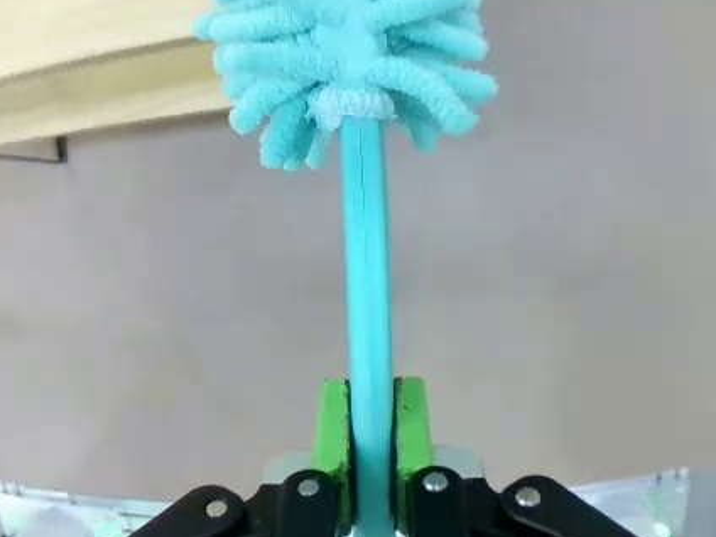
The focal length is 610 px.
Tell me the distance between the surface at (681, 271) and the surface at (661, 455).
1. 40.2 cm
2. 20.4 cm
=> 2.
depth of the surface at (681, 271)
1. 29.5 cm
2. 56.6 cm
=> 2.
Guess how far the surface at (233, 284) is from the lens.
1. 94.3 cm
2. 60.6 cm
=> 2.
Where along the depth axis is the surface at (645, 141), counting from the camera?
1. 38.8 cm
2. 55.2 cm
=> 2.
From the camera, how far is the surface at (216, 450)?
1. 63.2 cm
2. 19.4 cm
3. 35.0 cm
=> 1.
